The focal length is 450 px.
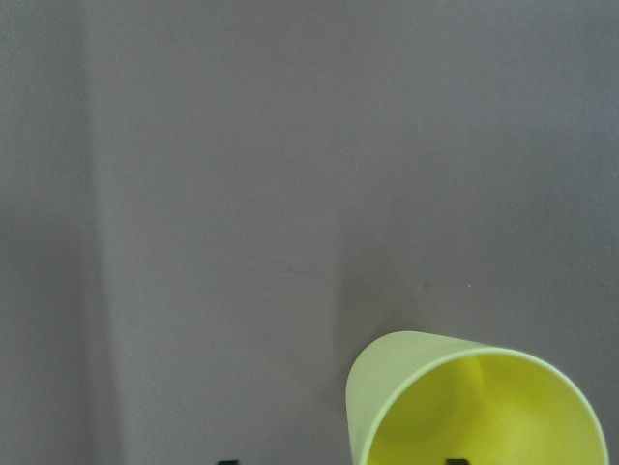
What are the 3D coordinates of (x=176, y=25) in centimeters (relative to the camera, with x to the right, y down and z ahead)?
(-6.0, -9.5, 20.3)

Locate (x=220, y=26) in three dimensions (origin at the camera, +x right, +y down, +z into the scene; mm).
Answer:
(-41, -95, 205)

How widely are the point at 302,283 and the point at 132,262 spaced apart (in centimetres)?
7.6

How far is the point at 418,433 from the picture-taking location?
203mm

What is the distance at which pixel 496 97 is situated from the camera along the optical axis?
0.707ft

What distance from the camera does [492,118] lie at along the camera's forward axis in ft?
0.705

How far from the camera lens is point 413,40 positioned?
0.212m

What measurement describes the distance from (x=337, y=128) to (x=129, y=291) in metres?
0.119

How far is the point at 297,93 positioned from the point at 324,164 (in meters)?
0.035

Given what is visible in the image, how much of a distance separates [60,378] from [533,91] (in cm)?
25.5

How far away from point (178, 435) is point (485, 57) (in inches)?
8.86

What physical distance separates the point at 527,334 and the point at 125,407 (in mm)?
188

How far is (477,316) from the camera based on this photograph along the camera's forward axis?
0.212 metres

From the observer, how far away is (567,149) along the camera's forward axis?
0.715ft

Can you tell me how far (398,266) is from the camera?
209 millimetres

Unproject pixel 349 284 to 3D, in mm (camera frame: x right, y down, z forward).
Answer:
(18, 23, 207)

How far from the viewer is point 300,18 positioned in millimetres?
208

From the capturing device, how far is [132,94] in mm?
201
